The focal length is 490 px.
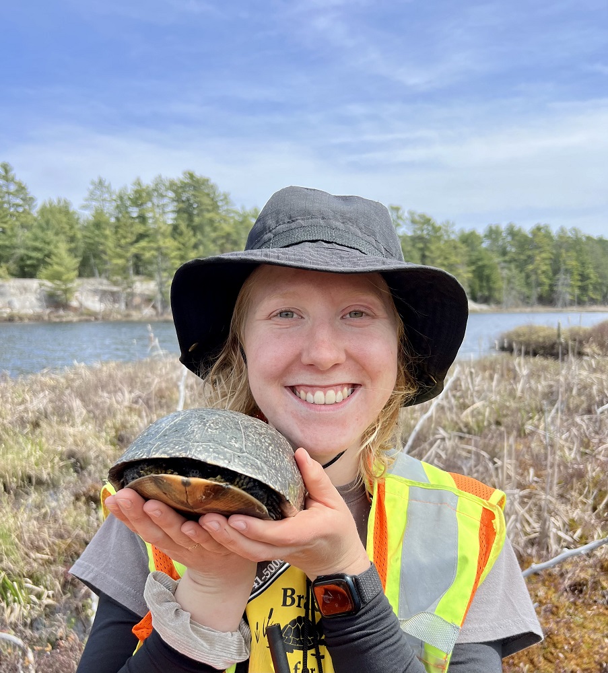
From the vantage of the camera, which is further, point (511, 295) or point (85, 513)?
point (511, 295)

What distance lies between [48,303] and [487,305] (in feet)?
172

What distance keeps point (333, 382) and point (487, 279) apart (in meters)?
73.6

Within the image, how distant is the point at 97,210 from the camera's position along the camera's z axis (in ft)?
183

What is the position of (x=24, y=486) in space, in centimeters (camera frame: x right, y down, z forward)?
(-256, 138, 450)

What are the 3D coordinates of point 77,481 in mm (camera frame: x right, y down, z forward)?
(-2092, 1337, 4539)

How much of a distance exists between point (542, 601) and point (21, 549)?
343cm

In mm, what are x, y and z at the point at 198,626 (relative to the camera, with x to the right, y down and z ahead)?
(-269, 742, 1260)

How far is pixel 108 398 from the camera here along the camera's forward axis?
723 centimetres

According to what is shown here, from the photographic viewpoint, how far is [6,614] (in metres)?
2.84

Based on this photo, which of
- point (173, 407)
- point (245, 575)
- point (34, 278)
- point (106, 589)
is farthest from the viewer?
point (34, 278)

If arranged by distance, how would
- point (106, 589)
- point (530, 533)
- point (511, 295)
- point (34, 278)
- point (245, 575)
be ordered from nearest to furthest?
1. point (245, 575)
2. point (106, 589)
3. point (530, 533)
4. point (34, 278)
5. point (511, 295)

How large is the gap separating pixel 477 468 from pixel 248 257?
3.41 m

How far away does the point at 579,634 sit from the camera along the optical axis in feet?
9.39

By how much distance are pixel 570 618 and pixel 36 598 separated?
3.24m

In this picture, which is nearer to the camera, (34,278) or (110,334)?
(110,334)

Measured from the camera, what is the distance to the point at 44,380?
8836 mm

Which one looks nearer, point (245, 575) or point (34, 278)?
point (245, 575)

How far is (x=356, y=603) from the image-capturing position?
1.22 m

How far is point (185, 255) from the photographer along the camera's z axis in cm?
5034

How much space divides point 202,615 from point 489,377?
28.2ft

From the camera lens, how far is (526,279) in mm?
62062

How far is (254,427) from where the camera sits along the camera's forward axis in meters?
1.35
